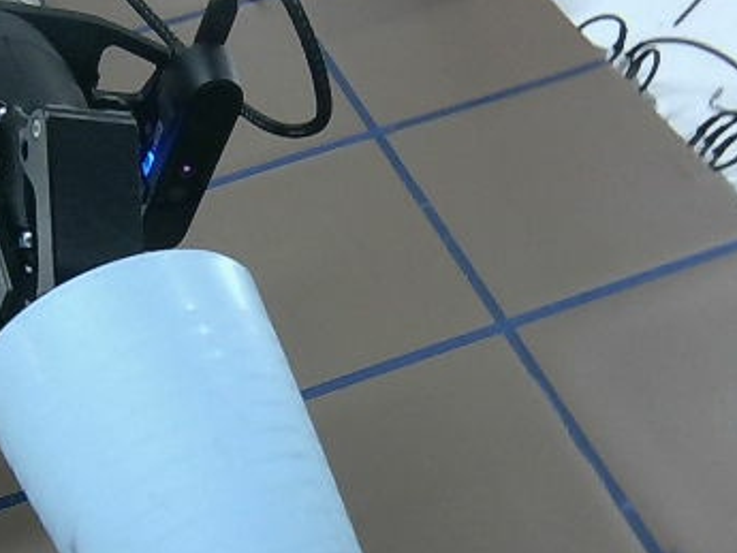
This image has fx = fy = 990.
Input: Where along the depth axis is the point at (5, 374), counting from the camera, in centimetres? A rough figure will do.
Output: 22 centimetres
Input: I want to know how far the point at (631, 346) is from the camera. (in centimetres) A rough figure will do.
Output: 76 centimetres
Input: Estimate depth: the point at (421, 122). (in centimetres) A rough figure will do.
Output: 92 centimetres
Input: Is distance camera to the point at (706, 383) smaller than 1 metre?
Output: yes
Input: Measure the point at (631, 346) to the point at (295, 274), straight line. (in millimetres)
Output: 264 millimetres
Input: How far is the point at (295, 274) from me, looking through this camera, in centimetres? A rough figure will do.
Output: 80 centimetres
